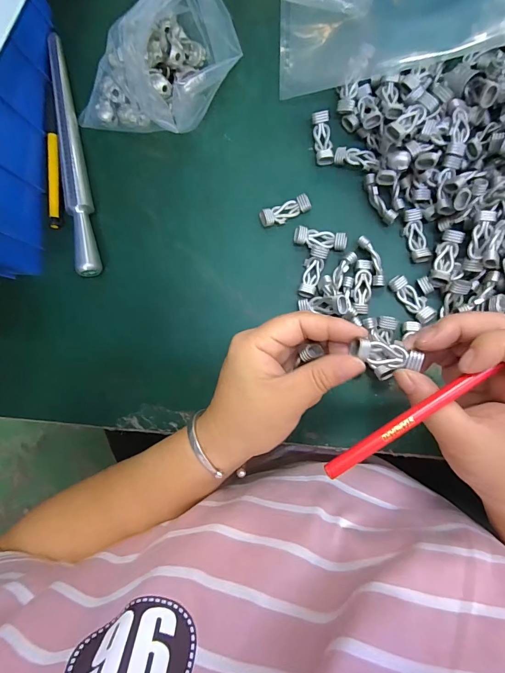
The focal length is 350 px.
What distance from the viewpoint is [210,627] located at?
0.166 meters

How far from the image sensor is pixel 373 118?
0.292 metres

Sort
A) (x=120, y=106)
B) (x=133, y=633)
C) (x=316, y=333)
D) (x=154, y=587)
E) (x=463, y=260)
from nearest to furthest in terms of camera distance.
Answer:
1. (x=133, y=633)
2. (x=154, y=587)
3. (x=316, y=333)
4. (x=463, y=260)
5. (x=120, y=106)

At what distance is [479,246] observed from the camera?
0.912ft

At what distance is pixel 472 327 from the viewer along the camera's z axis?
8.00 inches

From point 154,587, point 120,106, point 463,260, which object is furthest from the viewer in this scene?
point 120,106

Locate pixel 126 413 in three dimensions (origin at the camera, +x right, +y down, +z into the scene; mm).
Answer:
(-119, 72, 329)

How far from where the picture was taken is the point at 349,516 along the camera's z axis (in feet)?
0.829

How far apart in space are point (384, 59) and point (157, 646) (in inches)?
17.05

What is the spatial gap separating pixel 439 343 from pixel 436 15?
310 mm

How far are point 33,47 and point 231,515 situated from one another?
0.435m

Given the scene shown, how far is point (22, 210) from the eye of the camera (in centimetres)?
31.0

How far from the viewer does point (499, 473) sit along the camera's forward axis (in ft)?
0.672

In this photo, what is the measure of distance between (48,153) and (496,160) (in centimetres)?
40.1

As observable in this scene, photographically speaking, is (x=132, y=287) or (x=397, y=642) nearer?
(x=397, y=642)

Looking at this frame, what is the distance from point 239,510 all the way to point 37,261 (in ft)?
0.938

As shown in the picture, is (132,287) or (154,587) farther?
(132,287)

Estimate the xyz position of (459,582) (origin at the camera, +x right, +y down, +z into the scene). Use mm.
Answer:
(116, 138, 197)

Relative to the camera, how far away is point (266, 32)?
1.085 ft

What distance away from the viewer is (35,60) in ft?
1.062

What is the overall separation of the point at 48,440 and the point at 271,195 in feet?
3.878

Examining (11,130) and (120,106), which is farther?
(120,106)

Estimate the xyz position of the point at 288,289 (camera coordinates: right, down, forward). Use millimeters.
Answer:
(32, -42, 313)
